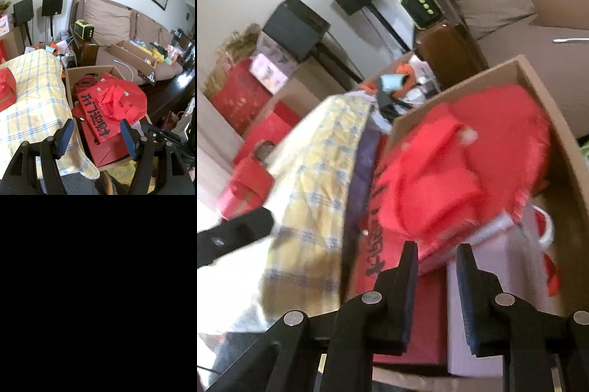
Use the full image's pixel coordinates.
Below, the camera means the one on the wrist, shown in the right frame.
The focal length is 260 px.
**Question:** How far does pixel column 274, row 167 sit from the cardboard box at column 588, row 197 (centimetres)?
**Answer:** That's roughly 47.0 cm.

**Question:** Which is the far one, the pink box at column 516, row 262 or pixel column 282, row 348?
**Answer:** That would be the pink box at column 516, row 262.

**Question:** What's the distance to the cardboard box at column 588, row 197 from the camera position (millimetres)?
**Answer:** It's roughly 141 mm from the lens.

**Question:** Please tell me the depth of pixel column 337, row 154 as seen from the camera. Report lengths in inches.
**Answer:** Around 13.1 in.

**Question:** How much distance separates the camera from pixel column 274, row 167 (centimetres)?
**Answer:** It's 44.2 cm away.

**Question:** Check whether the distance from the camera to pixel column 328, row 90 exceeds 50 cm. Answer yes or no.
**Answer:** yes

